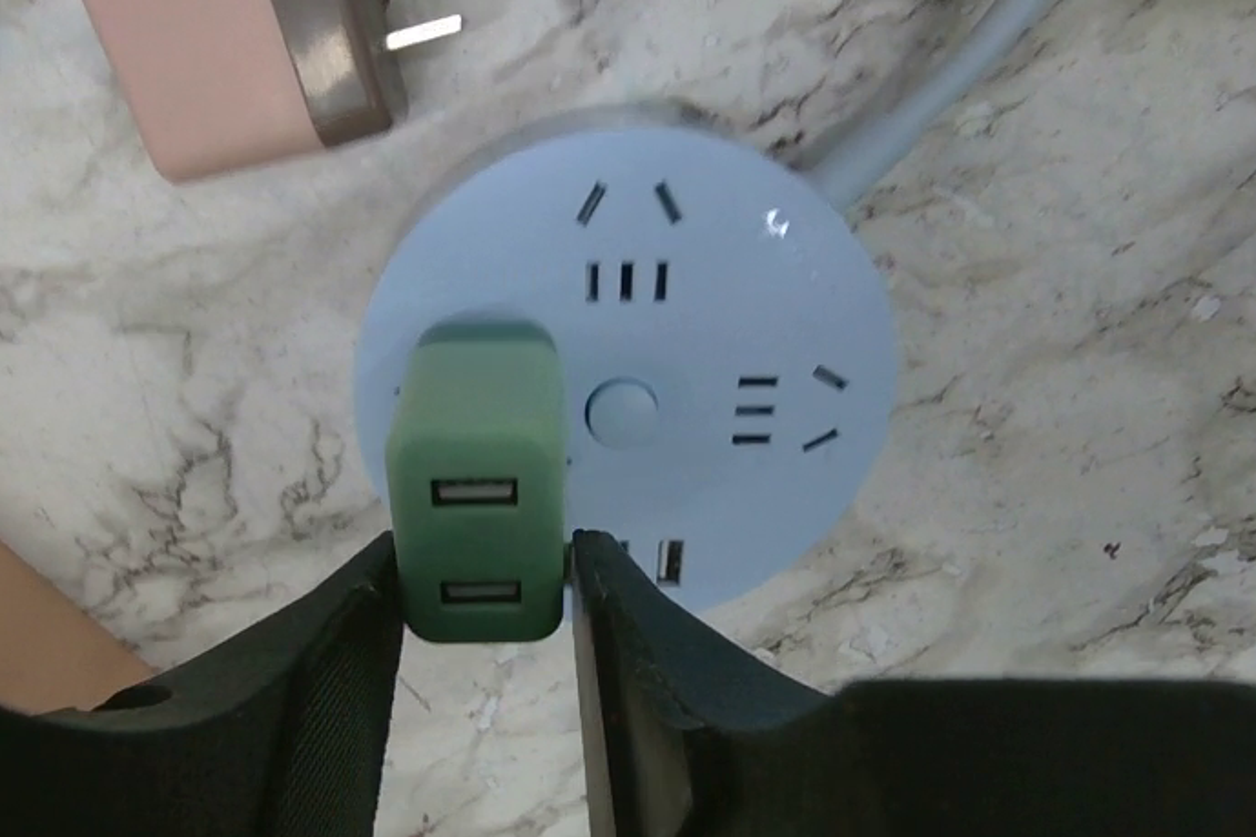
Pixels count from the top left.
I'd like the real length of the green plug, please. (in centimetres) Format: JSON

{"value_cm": 6}

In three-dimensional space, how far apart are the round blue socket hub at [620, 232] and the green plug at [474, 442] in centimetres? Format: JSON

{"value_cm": 5}

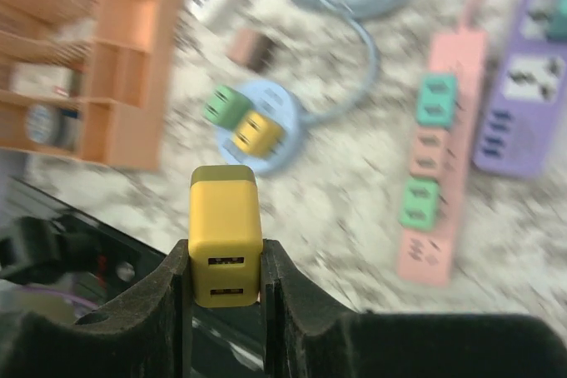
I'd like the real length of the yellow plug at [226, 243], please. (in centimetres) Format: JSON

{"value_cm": 6}

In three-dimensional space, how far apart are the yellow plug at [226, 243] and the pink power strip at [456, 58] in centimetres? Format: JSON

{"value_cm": 31}

